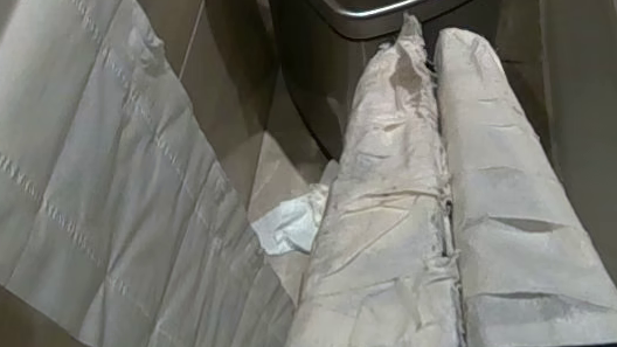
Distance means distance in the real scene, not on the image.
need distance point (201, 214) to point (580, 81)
~539 mm.
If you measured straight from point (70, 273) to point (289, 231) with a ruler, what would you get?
~584 mm.
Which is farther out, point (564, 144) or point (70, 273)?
Point (564, 144).
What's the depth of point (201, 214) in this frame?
~336 mm.
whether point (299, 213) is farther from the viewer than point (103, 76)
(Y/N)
Y.
